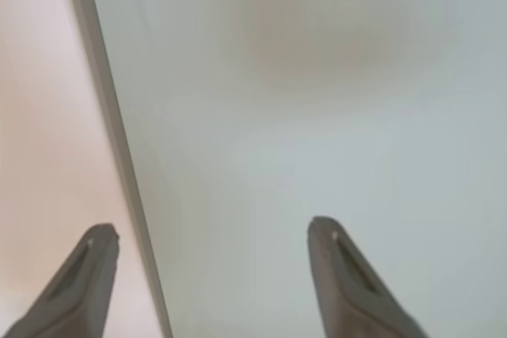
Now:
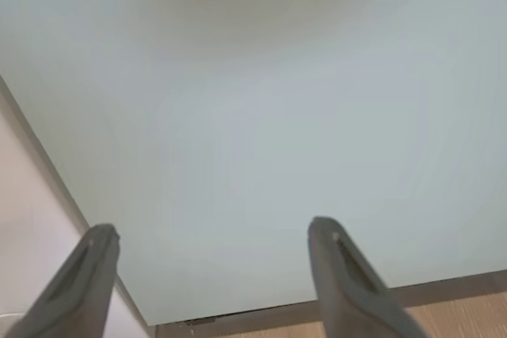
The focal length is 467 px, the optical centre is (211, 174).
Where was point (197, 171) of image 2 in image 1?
[259, 244]
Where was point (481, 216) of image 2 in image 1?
[496, 323]
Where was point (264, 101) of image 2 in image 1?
[326, 198]
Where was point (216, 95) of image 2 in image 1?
[289, 187]
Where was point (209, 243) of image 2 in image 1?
[254, 307]
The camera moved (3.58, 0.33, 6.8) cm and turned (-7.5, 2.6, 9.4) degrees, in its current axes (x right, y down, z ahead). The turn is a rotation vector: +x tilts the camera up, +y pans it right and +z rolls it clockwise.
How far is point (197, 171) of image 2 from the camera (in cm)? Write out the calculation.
Same point in image 1: (259, 244)
Lens distortion: small
Without the rotation = (259, 244) rotated by (7.5, -2.6, -9.4) degrees = (243, 176)
Parallax in x = 243 − 197 = 46 px
Pixels from centre = 243 − 211 = 32 px
Depth = (focal length × move right − pixels from centre × move ahead) / parallax = (467 × 3.58 − 32 × 6.8) / 46 = (1671.86 − 217.6) / 46 = 1454.26 / 46 = 31.6 cm
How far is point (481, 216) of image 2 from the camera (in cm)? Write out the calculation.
Same point in image 1: (496, 323)
Lens distortion: small
Without the rotation = (496, 323) rotated by (7.5, -2.6, -9.4) degrees = (475, 212)
Parallax in x = 475 − 481 = -6 px, too small to triangulate
Estimated depth ≈ 37.0 cm
